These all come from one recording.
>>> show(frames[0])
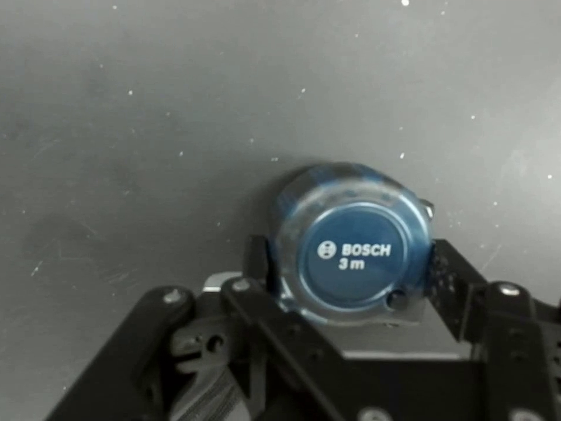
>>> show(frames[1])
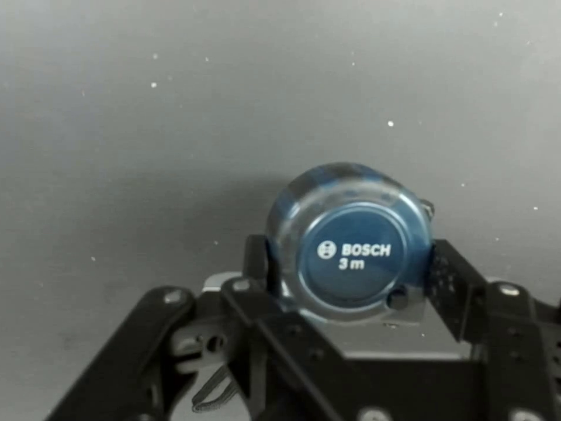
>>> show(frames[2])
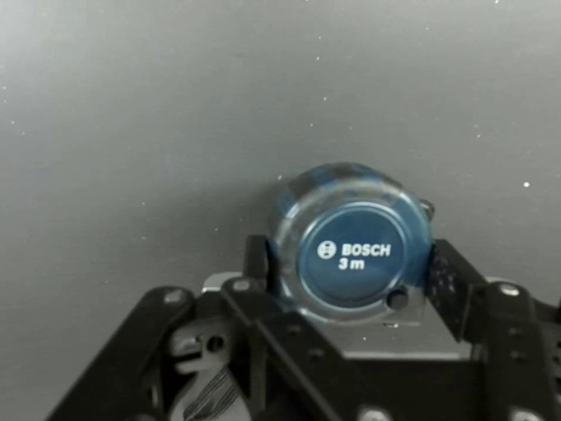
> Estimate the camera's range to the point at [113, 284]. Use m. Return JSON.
{"value_m": 0.208}
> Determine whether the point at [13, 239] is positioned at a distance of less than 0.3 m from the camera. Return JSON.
{"value": true}
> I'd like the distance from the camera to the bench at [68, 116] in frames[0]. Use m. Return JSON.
{"value_m": 0.161}
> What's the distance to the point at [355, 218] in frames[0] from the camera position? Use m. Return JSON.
{"value_m": 0.147}
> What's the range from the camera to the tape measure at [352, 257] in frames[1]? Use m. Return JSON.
{"value_m": 0.150}
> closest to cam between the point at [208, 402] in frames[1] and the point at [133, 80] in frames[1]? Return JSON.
{"value": "point at [133, 80] in frames[1]"}
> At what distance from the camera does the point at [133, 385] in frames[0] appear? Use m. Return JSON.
{"value_m": 0.082}
